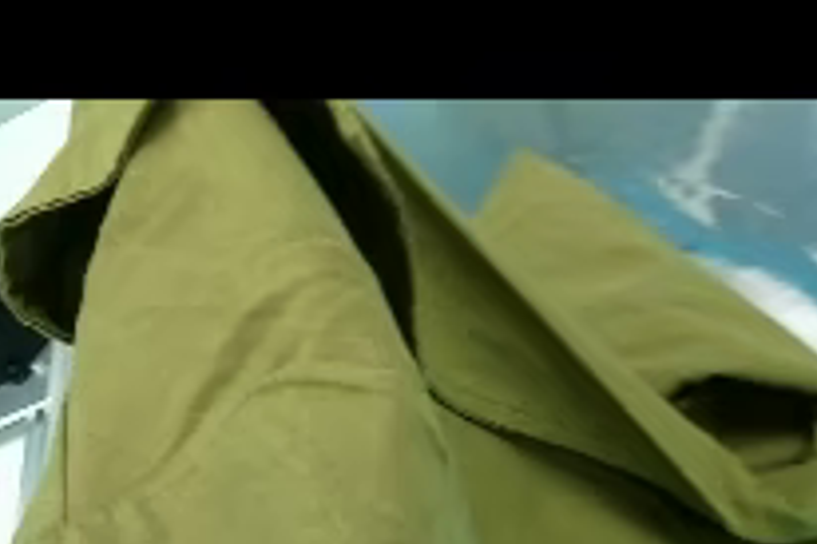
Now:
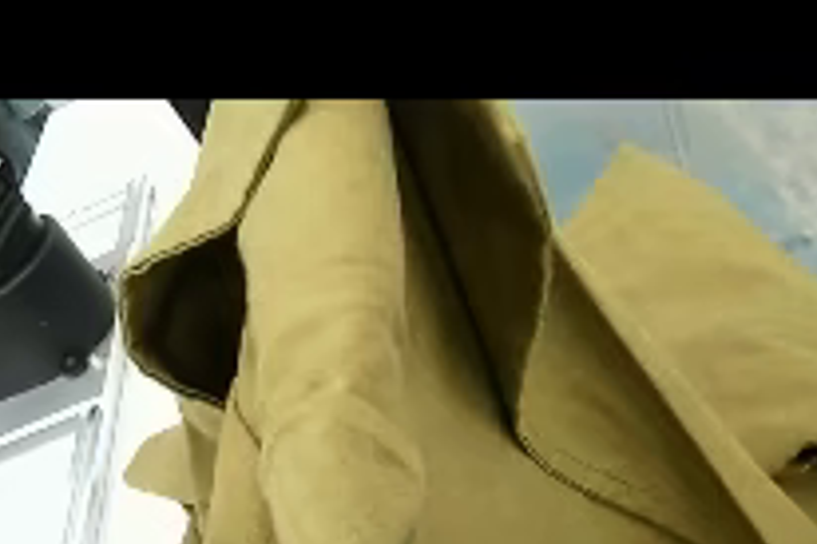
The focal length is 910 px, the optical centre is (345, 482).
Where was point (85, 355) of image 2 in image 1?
[26, 363]
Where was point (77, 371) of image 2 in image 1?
[19, 378]
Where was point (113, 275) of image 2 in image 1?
hidden
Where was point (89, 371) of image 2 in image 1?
[31, 377]
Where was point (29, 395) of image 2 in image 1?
out of view
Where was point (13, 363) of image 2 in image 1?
out of view
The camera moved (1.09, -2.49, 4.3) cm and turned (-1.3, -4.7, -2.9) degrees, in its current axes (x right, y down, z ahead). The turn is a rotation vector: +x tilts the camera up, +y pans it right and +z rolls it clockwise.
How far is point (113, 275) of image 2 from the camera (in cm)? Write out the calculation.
Same point in image 1: hidden, so can't triangulate
Depth by eye ≈ 74.4 cm
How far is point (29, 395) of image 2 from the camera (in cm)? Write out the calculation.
Same point in image 1: out of view, so can't triangulate
Depth by eye ≈ 66.7 cm
